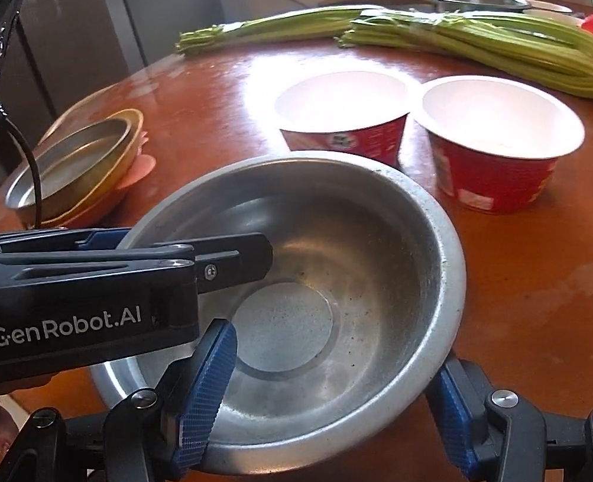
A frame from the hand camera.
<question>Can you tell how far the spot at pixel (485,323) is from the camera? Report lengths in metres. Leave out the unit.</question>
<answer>0.149</answer>
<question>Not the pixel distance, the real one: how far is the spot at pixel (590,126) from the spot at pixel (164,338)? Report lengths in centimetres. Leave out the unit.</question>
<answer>36.0</answer>
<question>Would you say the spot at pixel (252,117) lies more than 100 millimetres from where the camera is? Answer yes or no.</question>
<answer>Yes</answer>
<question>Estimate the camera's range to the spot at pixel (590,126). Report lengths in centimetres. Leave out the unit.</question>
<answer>23.9</answer>
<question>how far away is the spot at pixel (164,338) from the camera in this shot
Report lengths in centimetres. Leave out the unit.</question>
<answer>8.0</answer>
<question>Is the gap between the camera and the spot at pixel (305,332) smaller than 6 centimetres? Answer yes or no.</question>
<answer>No</answer>
